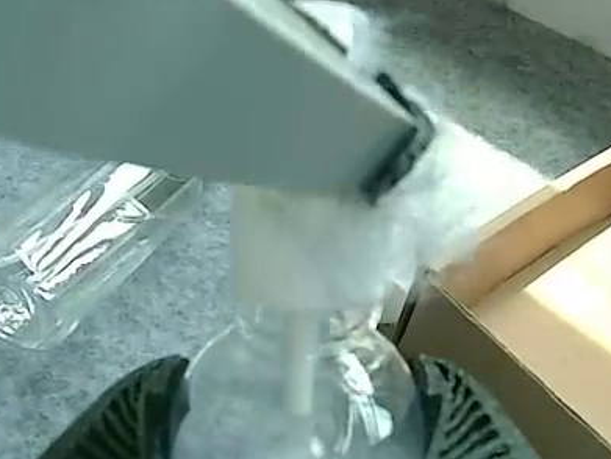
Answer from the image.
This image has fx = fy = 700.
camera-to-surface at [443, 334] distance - 225 mm.
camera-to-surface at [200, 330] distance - 246 mm.
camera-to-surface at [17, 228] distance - 269 mm.
